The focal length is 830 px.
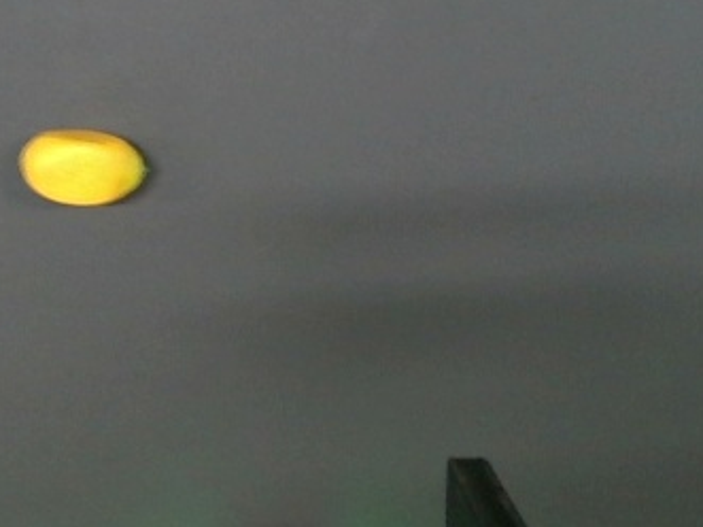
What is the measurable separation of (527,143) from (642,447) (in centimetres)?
28.6

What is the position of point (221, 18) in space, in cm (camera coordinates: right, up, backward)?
(-9.0, 17.1, -55.7)

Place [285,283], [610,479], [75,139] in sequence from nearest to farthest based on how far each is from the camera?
[75,139], [285,283], [610,479]

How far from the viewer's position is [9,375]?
0.63 m

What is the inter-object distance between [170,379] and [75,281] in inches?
4.32

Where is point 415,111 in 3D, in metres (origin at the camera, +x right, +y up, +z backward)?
(0.045, 0.110, -0.599)

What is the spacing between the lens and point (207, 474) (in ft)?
2.26

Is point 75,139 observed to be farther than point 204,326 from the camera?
No

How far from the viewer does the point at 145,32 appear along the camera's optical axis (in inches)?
21.80

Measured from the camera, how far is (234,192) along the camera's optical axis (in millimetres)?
604

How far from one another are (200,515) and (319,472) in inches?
4.23

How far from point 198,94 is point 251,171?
68mm

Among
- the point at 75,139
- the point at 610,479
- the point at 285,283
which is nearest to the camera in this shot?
the point at 75,139

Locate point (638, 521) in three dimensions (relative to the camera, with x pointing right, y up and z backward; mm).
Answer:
(243, -219, -754)

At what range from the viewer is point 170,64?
1.850 feet

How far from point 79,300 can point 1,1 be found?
22.8cm

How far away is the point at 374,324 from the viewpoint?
65.8cm

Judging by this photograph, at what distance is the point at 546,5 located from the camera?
58.0 centimetres

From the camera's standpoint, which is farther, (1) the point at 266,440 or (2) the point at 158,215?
(1) the point at 266,440

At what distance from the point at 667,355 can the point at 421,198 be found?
0.24 meters

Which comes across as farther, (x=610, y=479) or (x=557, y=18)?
(x=610, y=479)

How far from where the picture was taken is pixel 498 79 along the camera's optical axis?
1.954 feet

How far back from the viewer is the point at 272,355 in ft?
2.16
